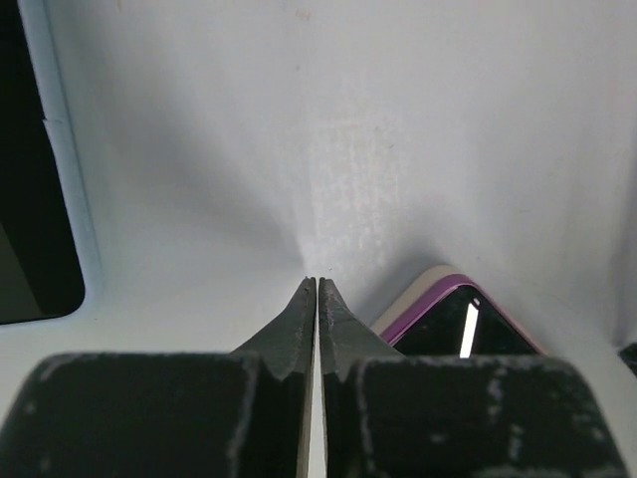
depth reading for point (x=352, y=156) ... 16 centimetres
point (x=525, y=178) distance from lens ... 18 centimetres
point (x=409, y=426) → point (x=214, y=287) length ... 14 centimetres
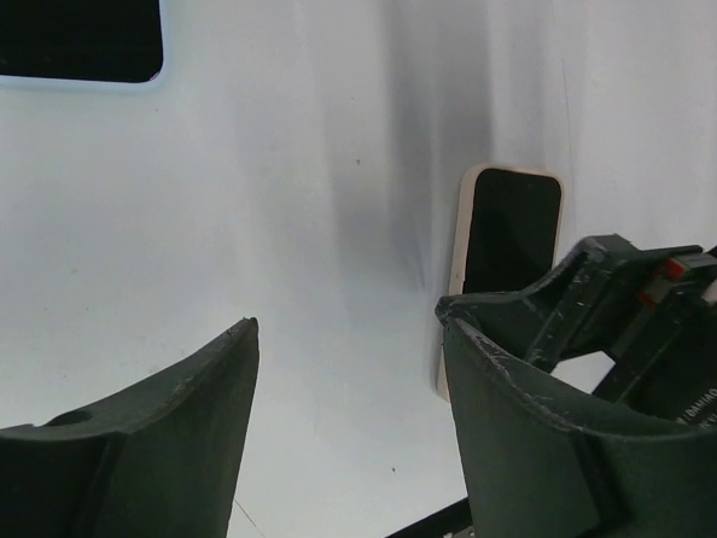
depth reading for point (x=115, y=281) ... 21 centimetres
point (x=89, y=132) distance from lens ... 20 centimetres
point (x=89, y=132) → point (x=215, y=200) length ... 6 centimetres
